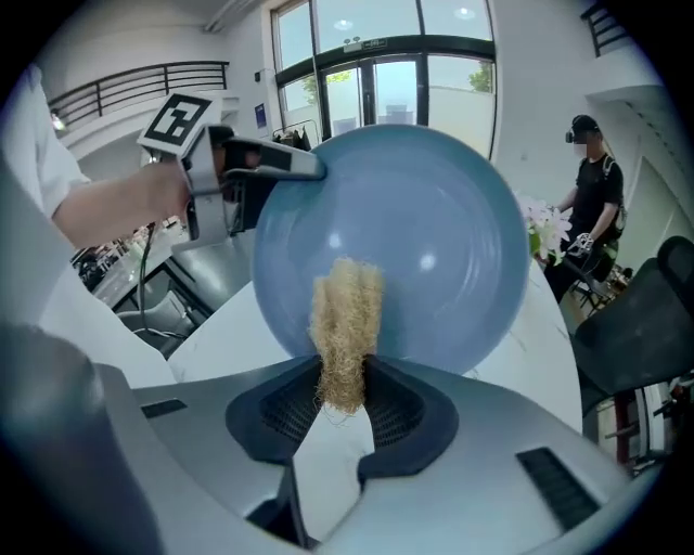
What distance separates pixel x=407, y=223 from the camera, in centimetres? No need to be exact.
16 cm
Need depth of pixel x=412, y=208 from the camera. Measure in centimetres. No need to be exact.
16 cm
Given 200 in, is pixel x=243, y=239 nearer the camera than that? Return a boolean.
true
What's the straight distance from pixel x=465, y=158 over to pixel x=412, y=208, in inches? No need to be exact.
3 in
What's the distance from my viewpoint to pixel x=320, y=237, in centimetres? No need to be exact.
19 cm
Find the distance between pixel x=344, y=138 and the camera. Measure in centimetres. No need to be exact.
16 cm
